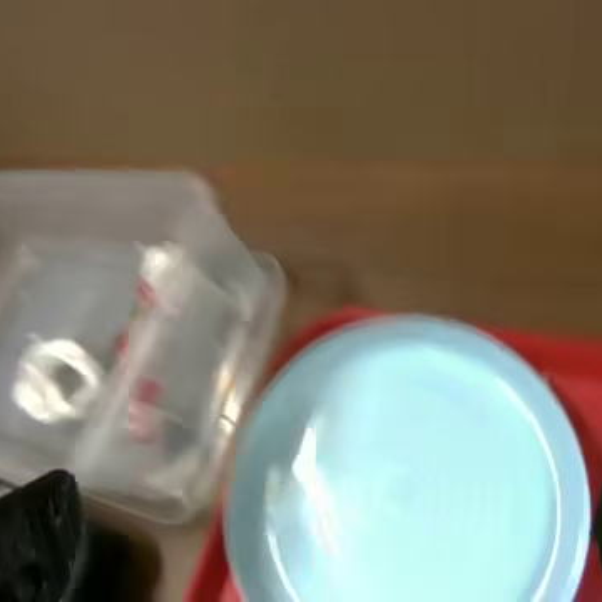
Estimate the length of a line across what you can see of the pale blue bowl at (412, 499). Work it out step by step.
Physical size ≈ 18.0 cm
Opposite edges: (238, 459), (582, 459)
Size in the image = 582 - 238 = 344 px
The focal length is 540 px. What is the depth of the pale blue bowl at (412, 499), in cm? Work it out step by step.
Distance = focal length · physical size / size in the image = 540 · 18.0 / 344 = 28.3 cm
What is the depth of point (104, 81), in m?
0.432
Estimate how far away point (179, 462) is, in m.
0.318
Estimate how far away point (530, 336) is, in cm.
28.7
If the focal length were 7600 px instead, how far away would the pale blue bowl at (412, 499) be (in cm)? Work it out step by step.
Distance = focal length · physical size / size in the image = 7600 · 18.0 / 344 = 397.7 cm
